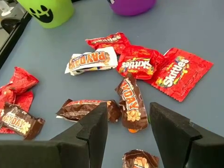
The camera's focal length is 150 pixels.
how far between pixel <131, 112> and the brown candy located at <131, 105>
Around 0.9 centimetres
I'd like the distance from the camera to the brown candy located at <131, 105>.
Around 19.1 centimetres
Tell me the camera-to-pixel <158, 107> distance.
Around 9.1 centimetres
